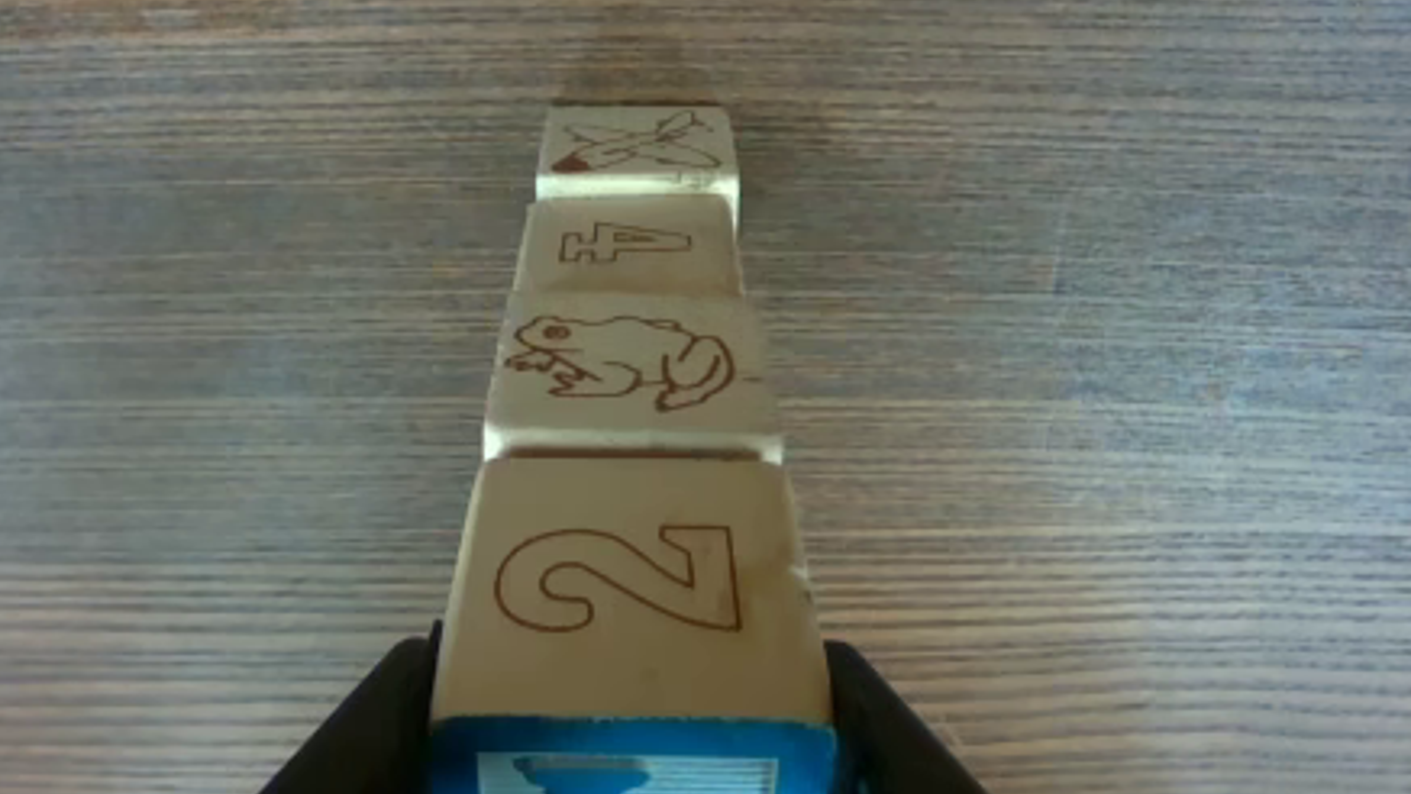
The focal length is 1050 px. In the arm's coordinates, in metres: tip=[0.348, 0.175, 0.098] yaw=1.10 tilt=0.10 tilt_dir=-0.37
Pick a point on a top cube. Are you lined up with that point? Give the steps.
Top cube: at (634, 150)
Going straight down, the gripper lands at: (627, 691)
Gap right in the image: about 0.001 m
Gap up in the image: about 0.018 m
Image right, in the arm's axes = (cos(yaw), sin(yaw)) = (cos(1.10), sin(1.10)) = (0.454, 0.891)
Image up, in the arm's axes = (-sin(yaw), cos(yaw)) = (-0.891, 0.454)
Move = gap right * image right + gap up * image up = 0.001 * (0.454, 0.891) + 0.018 * (-0.891, 0.454) = (-0.016, 0.009) m
Goal = tip + move = (0.348, 0.175) + (-0.016, 0.009) = (0.332, 0.184) m
Length of the move = sqrt((-0.016)^2 + 0.009^2) = 0.018 m
Lined up (within 0.02 m)? 0.018 < 0.02, so yes
